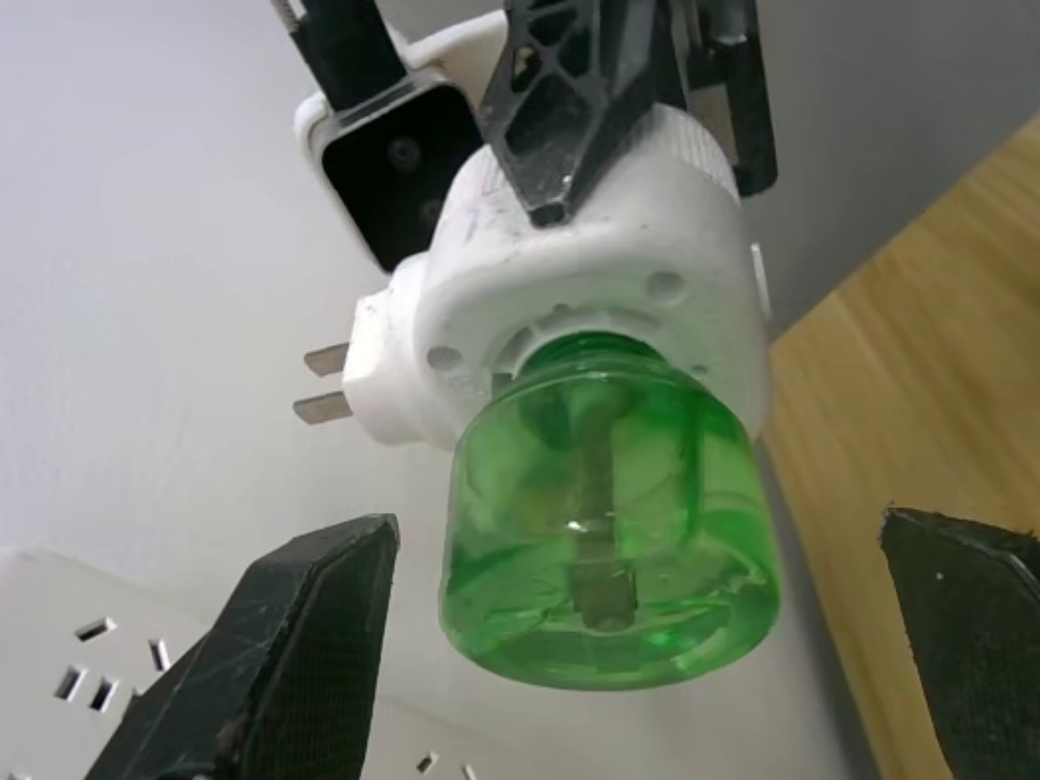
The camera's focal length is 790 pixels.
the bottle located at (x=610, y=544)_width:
0.041 m
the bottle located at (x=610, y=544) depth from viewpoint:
0.093 m
